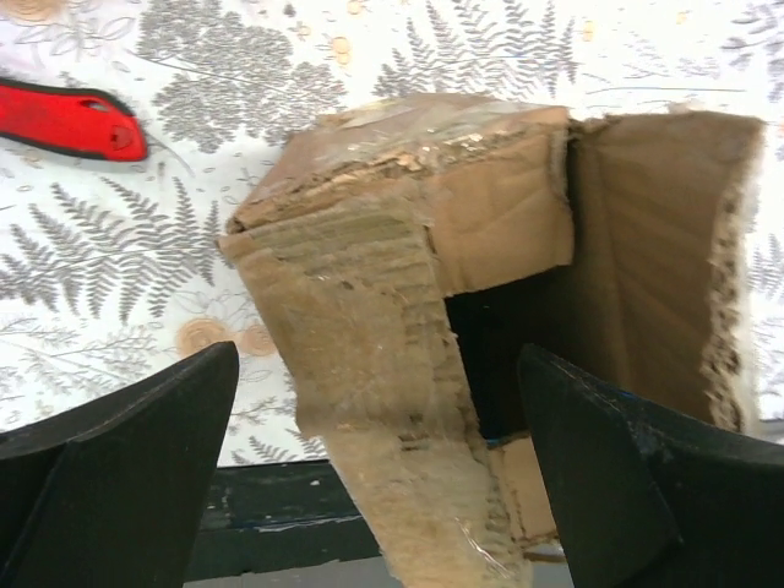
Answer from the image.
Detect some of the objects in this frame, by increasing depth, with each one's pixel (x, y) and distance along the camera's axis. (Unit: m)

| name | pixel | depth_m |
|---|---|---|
| brown cardboard box | [611, 246] | 0.138 |
| red utility knife | [79, 123] | 0.272 |

